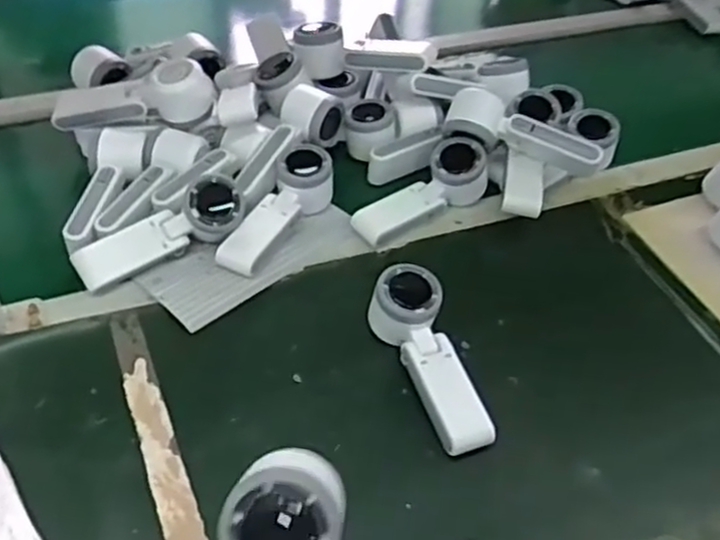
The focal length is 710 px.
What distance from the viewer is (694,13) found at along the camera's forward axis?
114.3 centimetres

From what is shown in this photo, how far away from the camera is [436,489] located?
564 millimetres

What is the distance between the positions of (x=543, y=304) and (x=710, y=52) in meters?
0.72

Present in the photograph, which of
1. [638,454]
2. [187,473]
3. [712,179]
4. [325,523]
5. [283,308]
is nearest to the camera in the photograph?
[325,523]

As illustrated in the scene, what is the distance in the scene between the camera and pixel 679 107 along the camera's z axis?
129.0 centimetres

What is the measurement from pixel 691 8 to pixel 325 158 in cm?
75.9

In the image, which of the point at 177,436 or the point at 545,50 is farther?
the point at 545,50

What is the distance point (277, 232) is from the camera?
0.69 meters

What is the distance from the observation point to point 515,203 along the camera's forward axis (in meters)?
0.74

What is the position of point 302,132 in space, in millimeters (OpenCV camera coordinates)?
(-61, -147, 765)

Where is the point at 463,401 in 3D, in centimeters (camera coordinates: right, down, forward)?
(8.4, 10.7, 58.1)

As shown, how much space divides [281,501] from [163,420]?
0.825ft

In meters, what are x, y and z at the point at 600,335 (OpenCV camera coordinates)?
(0.236, 0.064, 0.703)

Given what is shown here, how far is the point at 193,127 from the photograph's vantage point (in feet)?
2.55

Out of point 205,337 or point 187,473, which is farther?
point 205,337

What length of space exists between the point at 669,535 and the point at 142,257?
0.50m

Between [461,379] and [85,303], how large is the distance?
337mm

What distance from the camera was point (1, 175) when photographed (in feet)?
3.66

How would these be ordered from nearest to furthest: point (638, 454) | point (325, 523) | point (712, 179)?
point (325, 523) < point (638, 454) < point (712, 179)

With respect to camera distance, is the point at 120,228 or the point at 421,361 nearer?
the point at 421,361

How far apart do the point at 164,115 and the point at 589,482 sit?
0.54 m

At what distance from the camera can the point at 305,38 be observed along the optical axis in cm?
83.7

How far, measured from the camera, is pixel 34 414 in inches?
21.77
